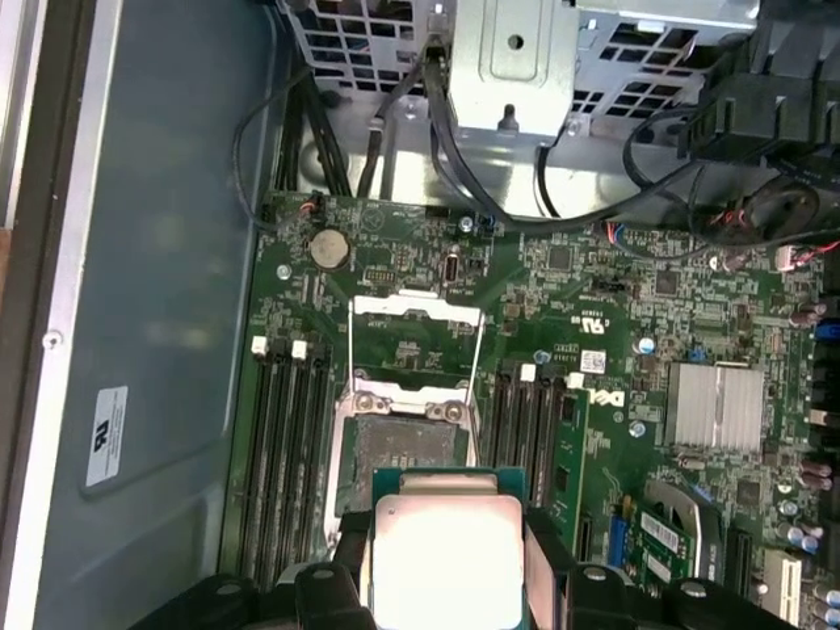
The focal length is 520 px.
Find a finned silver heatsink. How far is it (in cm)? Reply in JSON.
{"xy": [715, 400], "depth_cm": 26.3}
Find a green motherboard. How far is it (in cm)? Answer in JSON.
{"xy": [561, 331], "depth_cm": 27.6}
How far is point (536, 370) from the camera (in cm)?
26.2
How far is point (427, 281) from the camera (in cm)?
27.8
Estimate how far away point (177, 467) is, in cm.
21.8
